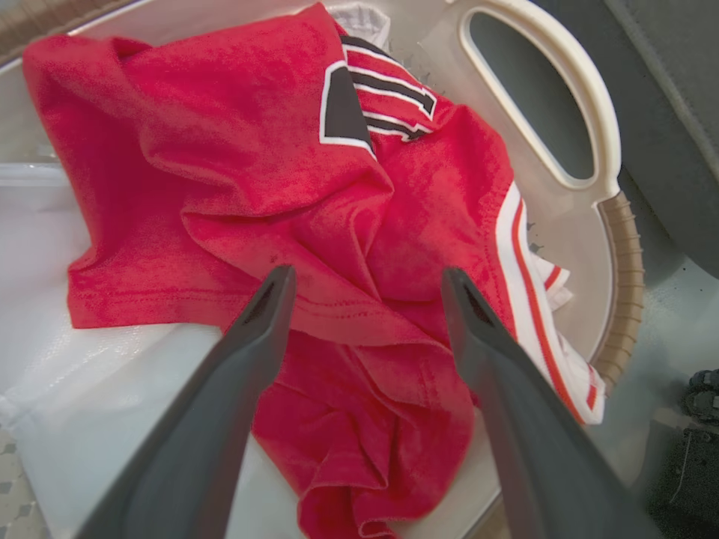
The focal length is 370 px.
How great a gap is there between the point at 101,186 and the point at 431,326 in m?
0.153

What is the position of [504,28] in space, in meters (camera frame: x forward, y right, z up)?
(0.167, 0.069, 0.115)

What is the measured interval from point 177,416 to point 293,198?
10.7 cm

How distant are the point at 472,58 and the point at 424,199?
0.267 feet

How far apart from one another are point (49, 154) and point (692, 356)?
0.582 meters

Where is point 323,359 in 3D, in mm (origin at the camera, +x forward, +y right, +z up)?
(184, -18, -45)

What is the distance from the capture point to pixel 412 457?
16.3 cm

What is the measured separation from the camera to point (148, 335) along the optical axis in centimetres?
19.3

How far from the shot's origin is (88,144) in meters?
0.139

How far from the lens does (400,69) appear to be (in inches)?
7.12

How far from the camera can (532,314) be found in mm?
143

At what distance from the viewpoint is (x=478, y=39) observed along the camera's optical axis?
175 millimetres

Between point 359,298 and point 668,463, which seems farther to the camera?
point 668,463

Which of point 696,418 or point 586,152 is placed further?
point 696,418

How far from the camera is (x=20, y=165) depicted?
139mm

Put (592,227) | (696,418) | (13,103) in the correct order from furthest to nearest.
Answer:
1. (696,418)
2. (592,227)
3. (13,103)

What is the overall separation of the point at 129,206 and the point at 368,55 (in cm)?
13.5

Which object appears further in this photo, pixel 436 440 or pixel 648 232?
pixel 648 232

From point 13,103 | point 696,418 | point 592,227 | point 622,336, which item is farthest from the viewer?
point 696,418

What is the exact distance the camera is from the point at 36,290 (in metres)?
0.167

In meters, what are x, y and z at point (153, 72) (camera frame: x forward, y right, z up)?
(0.136, -0.080, 0.077)

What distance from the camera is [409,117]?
7.13 inches

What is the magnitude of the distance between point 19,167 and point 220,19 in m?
0.103
